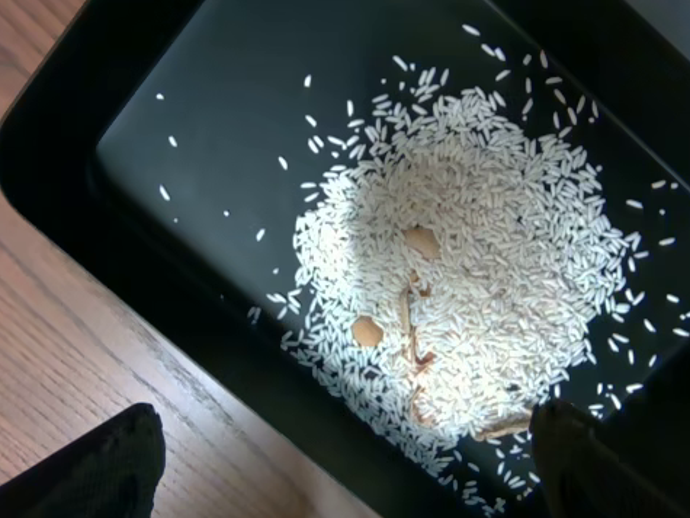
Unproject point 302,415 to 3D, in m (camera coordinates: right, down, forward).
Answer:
(-0.017, 0.063, 0.190)

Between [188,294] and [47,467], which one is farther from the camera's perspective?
[188,294]

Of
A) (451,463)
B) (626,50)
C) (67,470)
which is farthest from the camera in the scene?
(451,463)

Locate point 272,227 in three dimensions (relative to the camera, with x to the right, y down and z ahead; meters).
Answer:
(-0.031, -0.013, 0.202)

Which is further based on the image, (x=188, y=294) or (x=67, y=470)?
(x=188, y=294)

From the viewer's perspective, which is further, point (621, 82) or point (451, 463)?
point (451, 463)

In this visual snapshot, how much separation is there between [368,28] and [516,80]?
0.06 m

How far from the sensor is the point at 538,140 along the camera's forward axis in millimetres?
192

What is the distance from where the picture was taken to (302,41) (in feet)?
0.63

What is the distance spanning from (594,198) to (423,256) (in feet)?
0.24

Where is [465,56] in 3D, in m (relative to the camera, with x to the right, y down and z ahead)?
(0.049, -0.082, 0.190)

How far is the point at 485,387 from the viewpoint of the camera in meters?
0.20

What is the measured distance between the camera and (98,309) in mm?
215

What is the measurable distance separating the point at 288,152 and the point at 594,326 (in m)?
0.15

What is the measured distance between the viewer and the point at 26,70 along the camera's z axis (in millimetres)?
202

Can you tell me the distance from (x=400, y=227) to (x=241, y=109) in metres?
0.08

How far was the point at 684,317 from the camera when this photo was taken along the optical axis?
200 millimetres

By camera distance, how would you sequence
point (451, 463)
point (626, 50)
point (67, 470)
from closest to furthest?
point (67, 470) → point (626, 50) → point (451, 463)

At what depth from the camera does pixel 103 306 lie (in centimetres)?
21.5

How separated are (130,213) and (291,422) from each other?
113 mm

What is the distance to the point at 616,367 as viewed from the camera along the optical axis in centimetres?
20.4

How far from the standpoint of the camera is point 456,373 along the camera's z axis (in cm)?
20.5

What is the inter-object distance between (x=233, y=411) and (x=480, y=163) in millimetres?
156
